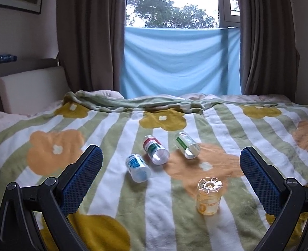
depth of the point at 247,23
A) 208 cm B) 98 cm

B)

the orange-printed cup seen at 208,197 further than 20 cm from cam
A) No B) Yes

B)

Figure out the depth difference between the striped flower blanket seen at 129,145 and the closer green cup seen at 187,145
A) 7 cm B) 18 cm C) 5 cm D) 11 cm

D)

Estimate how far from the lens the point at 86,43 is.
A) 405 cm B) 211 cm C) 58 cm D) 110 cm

D)

